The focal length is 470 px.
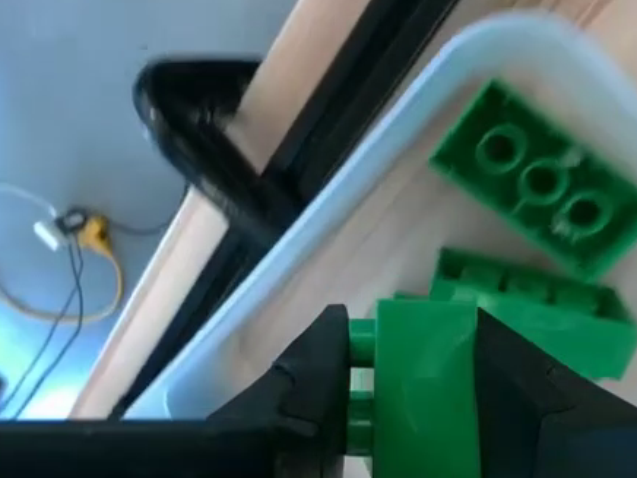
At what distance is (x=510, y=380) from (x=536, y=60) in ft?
0.39

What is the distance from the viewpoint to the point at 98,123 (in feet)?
4.20

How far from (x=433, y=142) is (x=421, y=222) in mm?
30

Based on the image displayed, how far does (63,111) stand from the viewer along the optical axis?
1.31 metres

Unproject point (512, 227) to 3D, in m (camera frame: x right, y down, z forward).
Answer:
(0.069, -0.004, 0.164)

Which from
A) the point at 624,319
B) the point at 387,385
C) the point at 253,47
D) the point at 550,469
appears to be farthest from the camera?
the point at 253,47

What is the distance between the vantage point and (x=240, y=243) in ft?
0.60

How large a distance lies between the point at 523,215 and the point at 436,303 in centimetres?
7.2

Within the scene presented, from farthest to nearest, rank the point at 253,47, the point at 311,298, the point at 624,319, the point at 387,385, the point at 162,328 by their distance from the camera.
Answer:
1. the point at 253,47
2. the point at 162,328
3. the point at 311,298
4. the point at 624,319
5. the point at 387,385

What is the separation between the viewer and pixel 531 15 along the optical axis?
0.14 m

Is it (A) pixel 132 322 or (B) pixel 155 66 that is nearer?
(B) pixel 155 66

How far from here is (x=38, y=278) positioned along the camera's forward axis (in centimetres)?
154.2

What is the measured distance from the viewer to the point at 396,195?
0.17 metres

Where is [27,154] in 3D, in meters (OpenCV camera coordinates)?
(-0.814, -0.237, 1.401)

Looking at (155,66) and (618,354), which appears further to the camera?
(155,66)

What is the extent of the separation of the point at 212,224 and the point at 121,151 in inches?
46.85

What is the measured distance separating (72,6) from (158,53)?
0.826ft

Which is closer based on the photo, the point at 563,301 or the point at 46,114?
the point at 563,301

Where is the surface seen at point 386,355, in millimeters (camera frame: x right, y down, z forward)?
(13, 22, 87)

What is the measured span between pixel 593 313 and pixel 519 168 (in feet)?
0.16

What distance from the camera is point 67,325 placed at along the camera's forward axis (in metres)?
1.56

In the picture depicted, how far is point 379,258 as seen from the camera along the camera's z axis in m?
0.19

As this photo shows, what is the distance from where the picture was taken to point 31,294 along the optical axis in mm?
1577
